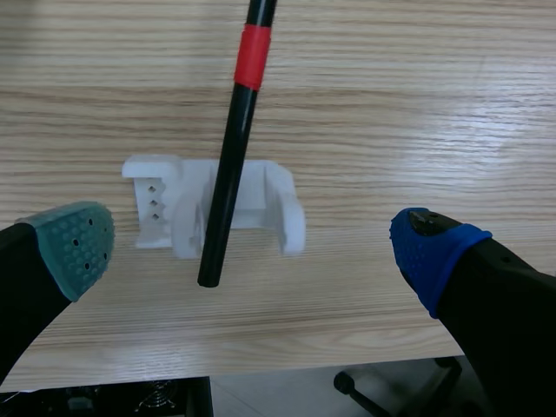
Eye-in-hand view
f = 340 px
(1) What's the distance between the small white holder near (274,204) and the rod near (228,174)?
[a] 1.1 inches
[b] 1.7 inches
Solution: [a] 1.1 inches
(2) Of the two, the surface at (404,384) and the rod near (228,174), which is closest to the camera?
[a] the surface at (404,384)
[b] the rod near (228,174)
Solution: [b] the rod near (228,174)
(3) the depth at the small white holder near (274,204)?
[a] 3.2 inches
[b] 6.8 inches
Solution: [b] 6.8 inches
